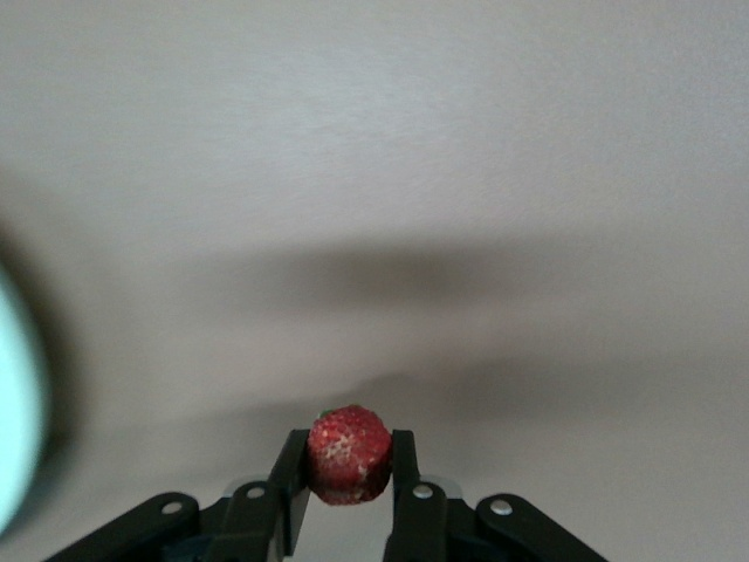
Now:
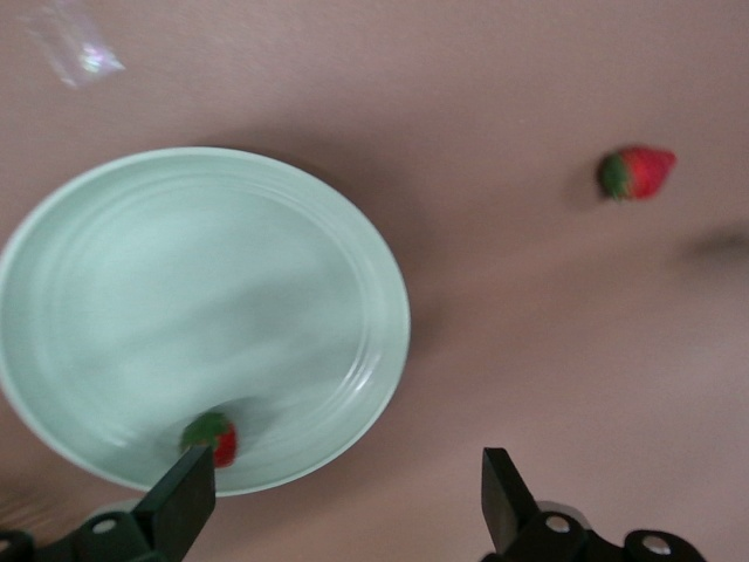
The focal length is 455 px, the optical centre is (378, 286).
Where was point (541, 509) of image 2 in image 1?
on the gripper
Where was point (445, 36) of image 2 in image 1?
[155, 73]
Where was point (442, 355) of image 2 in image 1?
[135, 493]
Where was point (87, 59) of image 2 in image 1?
out of view
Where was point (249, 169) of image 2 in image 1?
out of view
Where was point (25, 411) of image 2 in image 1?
out of view
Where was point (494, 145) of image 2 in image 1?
[219, 223]
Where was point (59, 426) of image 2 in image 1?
out of view
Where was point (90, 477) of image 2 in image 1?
out of view
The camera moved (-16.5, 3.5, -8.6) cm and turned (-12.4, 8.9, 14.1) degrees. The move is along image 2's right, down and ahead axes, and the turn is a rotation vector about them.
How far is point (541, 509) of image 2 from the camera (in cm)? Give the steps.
In image 1: it moves with the camera, so can't triangulate
Estimated depth: about 11.6 cm
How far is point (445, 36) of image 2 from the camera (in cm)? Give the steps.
In image 1: (155, 73)
Lens distortion: small
Without the rotation = (155, 73) rotated by (12.4, -8.9, -14.1) degrees = (-53, -6)
Parallax in x = -53 - 445 = -498 px
Pixels from centre = -53 - 378 = -431 px
Depth = (focal length * move right - pixels from centre * move ahead) / parallax = (455 * (-16.5) - (-431) * (-8.6)) / (-498) = (-7507.5 - 3706.6) / (-498) = -11214.1 / (-498) = 22.5 cm
